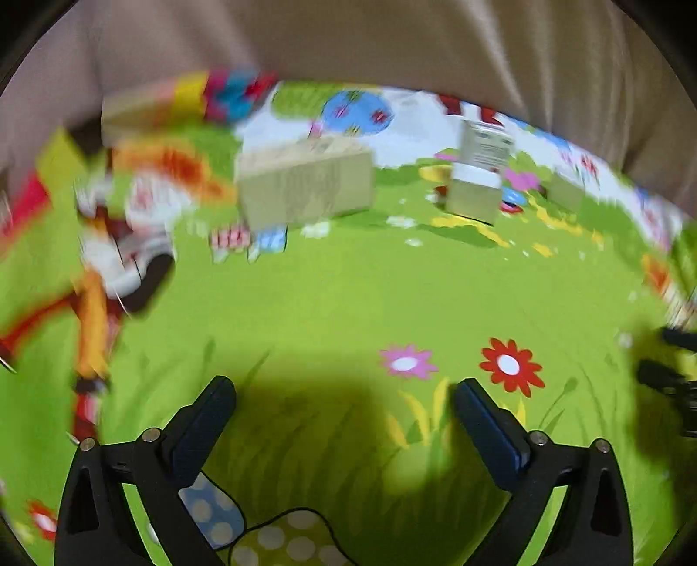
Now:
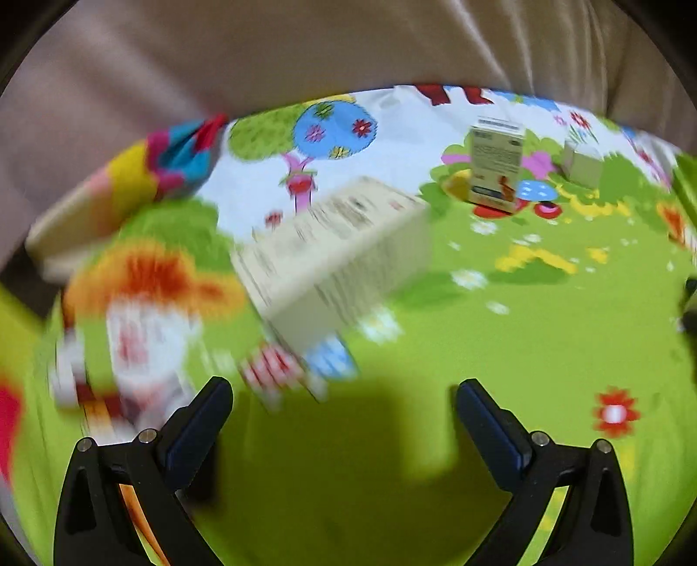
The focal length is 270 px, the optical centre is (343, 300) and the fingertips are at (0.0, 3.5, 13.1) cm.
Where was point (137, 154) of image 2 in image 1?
[198, 81]
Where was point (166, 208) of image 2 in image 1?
[206, 130]
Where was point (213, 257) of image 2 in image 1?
[226, 171]
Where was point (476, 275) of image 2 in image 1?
[409, 221]
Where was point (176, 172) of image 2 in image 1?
[222, 106]
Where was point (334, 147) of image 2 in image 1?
[351, 125]
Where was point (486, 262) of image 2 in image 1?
[424, 217]
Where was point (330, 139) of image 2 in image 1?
[350, 119]
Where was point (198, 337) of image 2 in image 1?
[192, 210]
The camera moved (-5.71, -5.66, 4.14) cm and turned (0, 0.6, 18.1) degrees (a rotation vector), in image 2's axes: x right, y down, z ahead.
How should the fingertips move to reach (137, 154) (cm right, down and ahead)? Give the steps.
Match in image 1: (198, 81)
Lens distortion: too large to triangulate
Depth ≈ 15.5 cm
Right of the camera ≈ -17.9 cm
Down from the camera ≈ -12.6 cm
From the fingertips = (right, down, depth) - fingertips = (-17.9, -12.6, 15.5) - (0.0, 3.5, 13.1) = (-17.9, -16.1, 2.4) cm
Is that point where the fingertips would close? no
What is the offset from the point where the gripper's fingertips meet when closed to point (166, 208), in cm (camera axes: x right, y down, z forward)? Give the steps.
Match in image 1: (206, 130)
Lens distortion: too large to triangulate
Depth ≈ 19.8 cm
Right of the camera ≈ -16.3 cm
Down from the camera ≈ -8.5 cm
From the fingertips = (right, down, depth) - fingertips = (-16.3, -8.5, 19.8) - (0.0, 3.5, 13.1) = (-16.3, -12.0, 6.7) cm
Is that point where the fingertips would close? no
